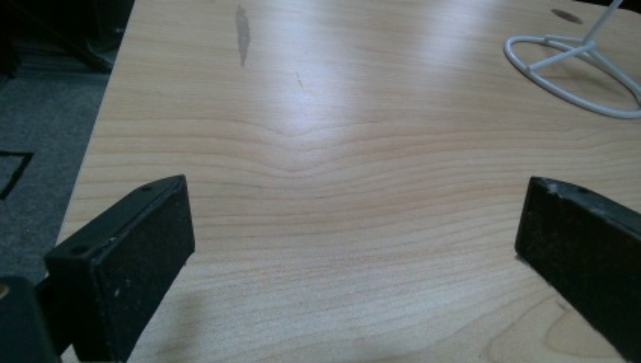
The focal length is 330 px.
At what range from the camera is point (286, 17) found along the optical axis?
27.4 cm

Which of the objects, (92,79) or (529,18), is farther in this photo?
(92,79)

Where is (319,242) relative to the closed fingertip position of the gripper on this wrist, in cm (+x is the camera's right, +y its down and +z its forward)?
(-1.0, 2.0, 2.7)

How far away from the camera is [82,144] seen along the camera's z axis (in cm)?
101.6

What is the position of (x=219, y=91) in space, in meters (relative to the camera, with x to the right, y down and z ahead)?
(-0.058, -0.052, 0.191)

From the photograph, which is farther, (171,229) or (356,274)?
(356,274)

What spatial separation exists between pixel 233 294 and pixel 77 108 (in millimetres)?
1307

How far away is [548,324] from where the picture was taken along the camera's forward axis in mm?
136

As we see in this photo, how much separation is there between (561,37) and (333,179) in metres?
0.377

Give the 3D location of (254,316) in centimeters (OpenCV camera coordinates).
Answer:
(-2.3, 4.8, 11.5)

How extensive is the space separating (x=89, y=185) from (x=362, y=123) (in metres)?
0.142

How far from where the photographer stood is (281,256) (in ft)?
0.433

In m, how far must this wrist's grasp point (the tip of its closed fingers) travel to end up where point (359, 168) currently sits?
0.063

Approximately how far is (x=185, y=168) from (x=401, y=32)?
0.808ft

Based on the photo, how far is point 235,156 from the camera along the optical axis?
0.161 meters

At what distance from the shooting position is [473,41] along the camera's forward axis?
0.328 metres

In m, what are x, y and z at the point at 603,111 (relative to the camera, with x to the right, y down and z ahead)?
(0.240, -0.059, 0.273)

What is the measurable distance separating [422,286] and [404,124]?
0.353 feet

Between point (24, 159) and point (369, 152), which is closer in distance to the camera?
point (369, 152)

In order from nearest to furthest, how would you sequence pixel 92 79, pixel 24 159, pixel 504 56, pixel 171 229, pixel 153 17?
pixel 171 229 → pixel 153 17 → pixel 504 56 → pixel 24 159 → pixel 92 79

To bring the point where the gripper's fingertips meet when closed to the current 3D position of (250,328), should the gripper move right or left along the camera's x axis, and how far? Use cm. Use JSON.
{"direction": "left", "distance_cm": 3.4}

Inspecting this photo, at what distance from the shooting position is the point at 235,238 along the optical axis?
0.133 meters

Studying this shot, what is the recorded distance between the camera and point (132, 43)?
8.01 inches

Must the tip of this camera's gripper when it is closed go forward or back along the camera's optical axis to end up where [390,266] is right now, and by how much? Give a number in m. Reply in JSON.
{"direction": "forward", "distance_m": 0.027}

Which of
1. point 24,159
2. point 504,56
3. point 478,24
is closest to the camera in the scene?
point 504,56

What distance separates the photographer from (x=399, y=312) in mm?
127

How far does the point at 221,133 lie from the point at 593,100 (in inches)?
12.88
